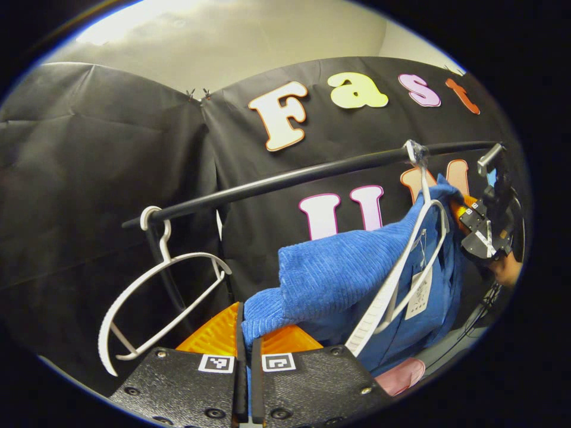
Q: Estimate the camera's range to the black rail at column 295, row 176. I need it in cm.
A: 20.1 centimetres from the camera.
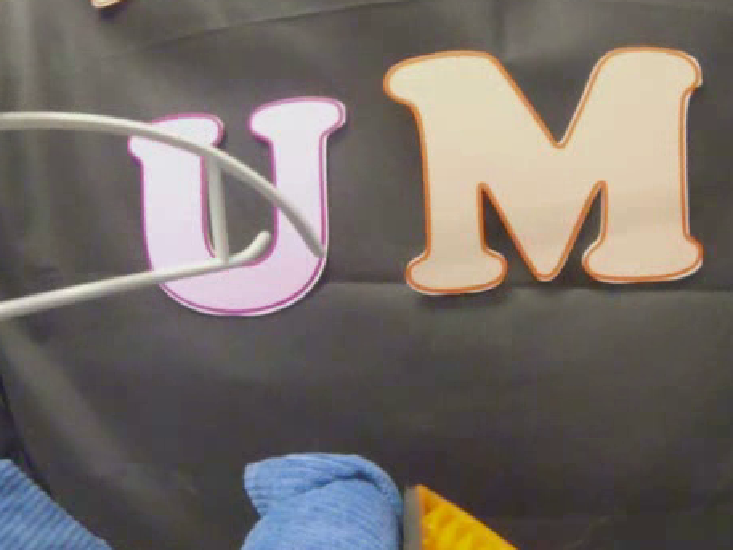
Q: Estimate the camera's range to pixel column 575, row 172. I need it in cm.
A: 51.2 centimetres from the camera.
